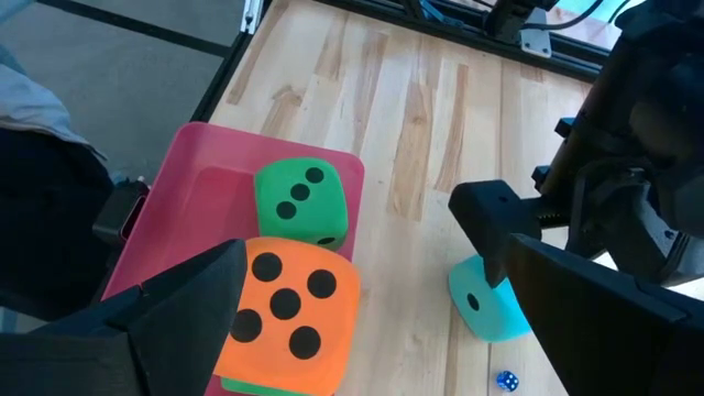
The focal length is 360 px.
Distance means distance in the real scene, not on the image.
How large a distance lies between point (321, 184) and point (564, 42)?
523mm

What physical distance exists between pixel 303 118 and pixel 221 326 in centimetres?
38.8

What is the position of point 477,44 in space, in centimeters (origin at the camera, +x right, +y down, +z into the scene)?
(20.4, -24.2, 56.5)

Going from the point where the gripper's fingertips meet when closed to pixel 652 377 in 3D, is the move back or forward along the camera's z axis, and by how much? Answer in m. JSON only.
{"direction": "back", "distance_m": 0.047}

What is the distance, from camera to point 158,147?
4.261ft

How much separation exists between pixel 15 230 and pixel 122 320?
22.64 inches

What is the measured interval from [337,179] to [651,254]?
9.01 inches

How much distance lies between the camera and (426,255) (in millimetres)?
398

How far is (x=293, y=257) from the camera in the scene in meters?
0.21

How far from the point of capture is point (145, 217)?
30.6cm

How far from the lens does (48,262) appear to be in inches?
19.74

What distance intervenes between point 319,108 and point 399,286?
0.804ft

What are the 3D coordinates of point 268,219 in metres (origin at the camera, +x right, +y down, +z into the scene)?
(-0.068, 0.019, 0.303)

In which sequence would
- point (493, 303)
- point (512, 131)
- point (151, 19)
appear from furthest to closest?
point (151, 19)
point (512, 131)
point (493, 303)

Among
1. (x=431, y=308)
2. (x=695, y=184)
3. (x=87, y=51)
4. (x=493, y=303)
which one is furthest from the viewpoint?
(x=87, y=51)

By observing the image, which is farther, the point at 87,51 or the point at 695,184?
the point at 87,51

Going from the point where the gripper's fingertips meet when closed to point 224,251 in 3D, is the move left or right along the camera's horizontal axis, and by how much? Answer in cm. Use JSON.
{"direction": "left", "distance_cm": 4.3}

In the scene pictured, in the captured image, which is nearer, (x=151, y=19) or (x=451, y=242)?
(x=451, y=242)

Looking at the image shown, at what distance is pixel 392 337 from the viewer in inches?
13.92

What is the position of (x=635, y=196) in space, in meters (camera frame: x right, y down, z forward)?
(0.176, 0.000, 0.219)

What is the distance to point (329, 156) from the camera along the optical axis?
35.9cm

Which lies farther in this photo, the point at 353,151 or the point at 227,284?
the point at 353,151

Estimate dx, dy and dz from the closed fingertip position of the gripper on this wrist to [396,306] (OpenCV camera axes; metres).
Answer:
(0.037, 0.094, 0.258)

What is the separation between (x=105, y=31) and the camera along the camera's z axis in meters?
1.51

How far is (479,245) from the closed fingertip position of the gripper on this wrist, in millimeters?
150

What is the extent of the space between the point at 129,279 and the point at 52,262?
0.31 m

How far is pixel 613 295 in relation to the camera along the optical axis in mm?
69
